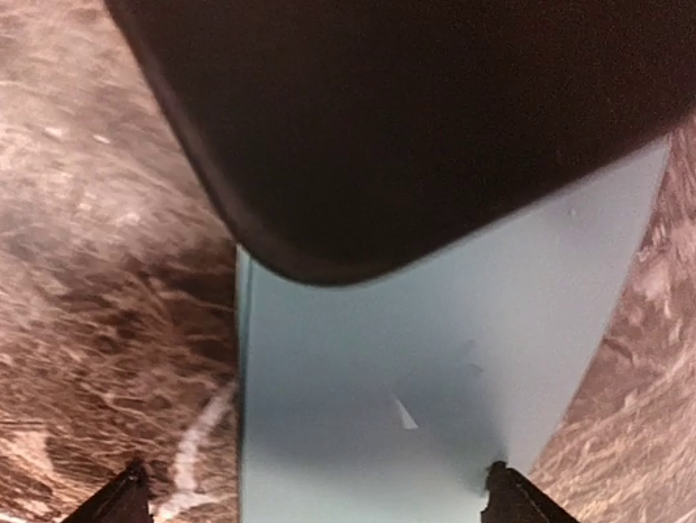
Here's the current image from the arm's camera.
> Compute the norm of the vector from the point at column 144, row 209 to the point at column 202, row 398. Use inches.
1.5
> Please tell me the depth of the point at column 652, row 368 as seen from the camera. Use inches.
4.0
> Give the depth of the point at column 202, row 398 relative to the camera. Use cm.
8.0
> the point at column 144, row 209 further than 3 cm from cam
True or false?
True
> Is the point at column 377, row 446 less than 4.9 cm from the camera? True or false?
False
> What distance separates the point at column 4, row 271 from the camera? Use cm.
6.2
